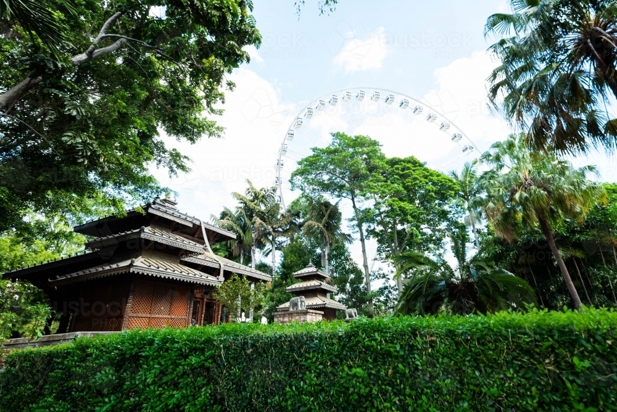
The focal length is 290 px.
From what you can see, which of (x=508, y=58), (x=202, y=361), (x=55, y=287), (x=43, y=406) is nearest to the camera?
(x=202, y=361)

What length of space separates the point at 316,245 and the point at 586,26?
1019 inches

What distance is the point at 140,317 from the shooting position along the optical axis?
10.2 meters

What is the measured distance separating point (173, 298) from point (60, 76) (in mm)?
8040

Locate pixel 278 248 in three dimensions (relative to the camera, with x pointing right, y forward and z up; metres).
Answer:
(-3.30, 32.47, -4.66)

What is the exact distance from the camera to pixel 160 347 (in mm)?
4289

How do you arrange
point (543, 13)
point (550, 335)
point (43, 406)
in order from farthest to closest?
point (543, 13) → point (43, 406) → point (550, 335)

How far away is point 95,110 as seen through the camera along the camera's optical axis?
7.82 meters

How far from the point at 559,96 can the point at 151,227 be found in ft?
49.4

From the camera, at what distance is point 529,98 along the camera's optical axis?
9.23 metres

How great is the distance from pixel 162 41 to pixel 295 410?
951 cm

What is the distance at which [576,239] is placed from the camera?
14492 millimetres

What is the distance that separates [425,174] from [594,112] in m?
18.0

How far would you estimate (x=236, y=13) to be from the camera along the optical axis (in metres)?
7.82

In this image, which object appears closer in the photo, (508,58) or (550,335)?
(550,335)

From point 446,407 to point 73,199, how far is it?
36.4 ft

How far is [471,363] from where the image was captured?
2.78m

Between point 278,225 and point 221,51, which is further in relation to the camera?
point 278,225

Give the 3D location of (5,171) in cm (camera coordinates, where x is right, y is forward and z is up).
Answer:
(-809, 786, 93)

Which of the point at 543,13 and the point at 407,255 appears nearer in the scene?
the point at 543,13

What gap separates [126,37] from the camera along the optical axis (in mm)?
7211

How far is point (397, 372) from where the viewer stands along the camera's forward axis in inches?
120

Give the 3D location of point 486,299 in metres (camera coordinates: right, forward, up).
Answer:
(6.14, 10.16, -3.23)
